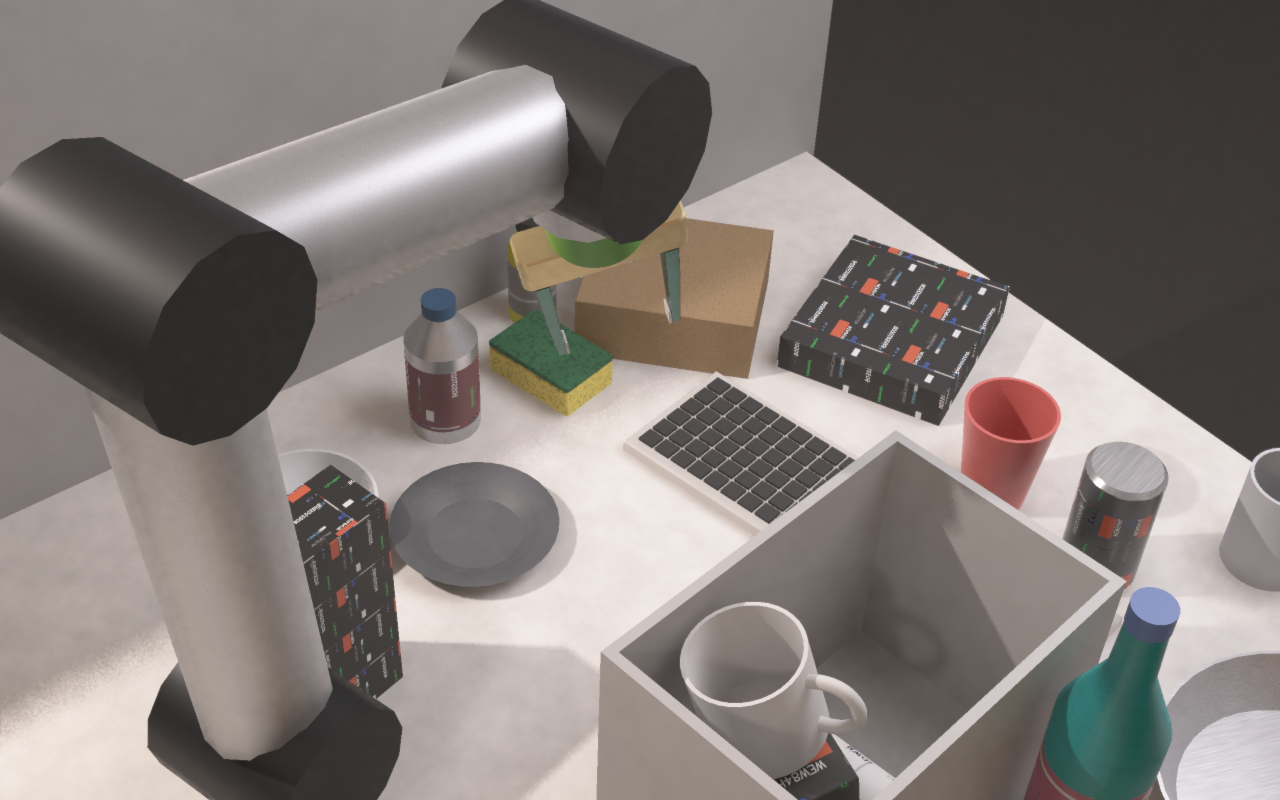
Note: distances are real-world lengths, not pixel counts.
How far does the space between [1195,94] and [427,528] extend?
223.0cm

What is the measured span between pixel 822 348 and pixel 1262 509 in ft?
1.358

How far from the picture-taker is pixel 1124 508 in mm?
1367

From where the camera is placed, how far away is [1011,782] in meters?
1.217

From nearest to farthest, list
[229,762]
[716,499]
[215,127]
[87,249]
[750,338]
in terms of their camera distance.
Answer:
1. [87,249]
2. [229,762]
3. [215,127]
4. [716,499]
5. [750,338]

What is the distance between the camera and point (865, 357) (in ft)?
5.222

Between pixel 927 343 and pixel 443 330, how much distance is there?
18.01 inches

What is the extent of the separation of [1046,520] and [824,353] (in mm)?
254

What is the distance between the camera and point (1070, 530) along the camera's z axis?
1.425 m

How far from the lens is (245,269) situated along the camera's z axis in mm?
774

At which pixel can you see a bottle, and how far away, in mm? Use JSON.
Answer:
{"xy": [442, 371], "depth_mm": 1486}

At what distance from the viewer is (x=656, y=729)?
1097 millimetres

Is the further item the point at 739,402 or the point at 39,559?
the point at 739,402

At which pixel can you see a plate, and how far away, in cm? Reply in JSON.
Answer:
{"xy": [474, 524], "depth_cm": 147.1}

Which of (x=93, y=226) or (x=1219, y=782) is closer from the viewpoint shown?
(x=93, y=226)

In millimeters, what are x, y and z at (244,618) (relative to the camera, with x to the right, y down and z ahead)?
(-215, 119, 937)

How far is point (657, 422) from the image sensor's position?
1556 mm

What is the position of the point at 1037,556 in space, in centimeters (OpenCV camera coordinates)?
(27.8, 10.9, 120.2)

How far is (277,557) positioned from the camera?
930mm
